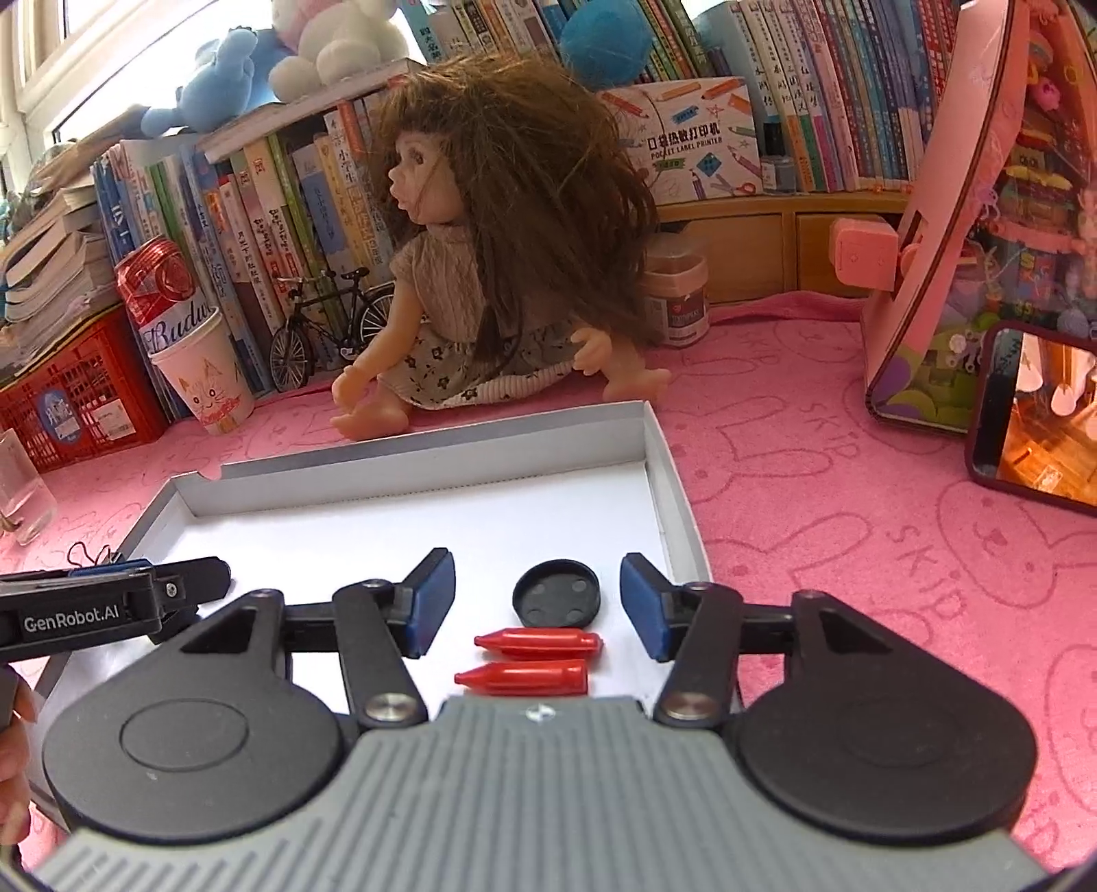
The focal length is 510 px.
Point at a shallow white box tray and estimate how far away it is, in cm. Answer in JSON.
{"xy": [438, 447], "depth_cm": 25.1}
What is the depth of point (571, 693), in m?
0.153
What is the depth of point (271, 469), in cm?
26.4
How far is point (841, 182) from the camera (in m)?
0.336
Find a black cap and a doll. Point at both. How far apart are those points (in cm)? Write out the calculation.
Black cap: at (555, 591), depth ≈ 19.0 cm
Doll: at (492, 254), depth ≈ 27.7 cm
Difference across the image ≈ 16.6 cm
Depth difference = 27.7 - 19.0 = 8.7 cm
Straight-line distance = √(difference across the image² + depth difference²) = √(16.6² + 8.7²) = 18.7 cm
